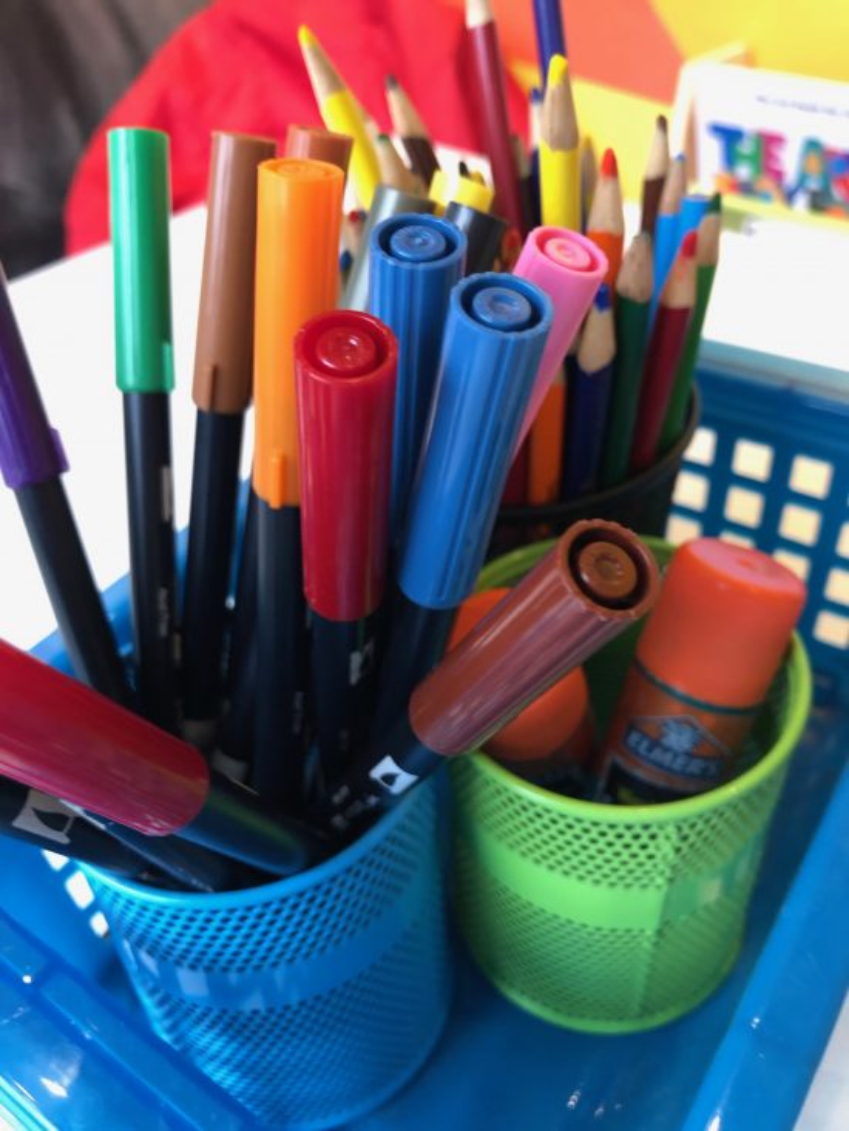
- real distance the marker with blue cap at pixel 460,472 to the marker with green cap at pixel 145,406: 8 centimetres.
- the marker with brown cap at pixel 219,420 to the marker with red cap at pixel 346,514 dist: 6 centimetres.
- depth at the marker with orange cap at pixel 275,449: 24 centimetres.
- the maroon marker at pixel 507,662 depth (from camera): 22 centimetres.
- viewer distance to the marker with brown cap at pixel 219,420: 27 centimetres.
- the marker with red cap at pixel 346,514 distance to camera: 22 centimetres.
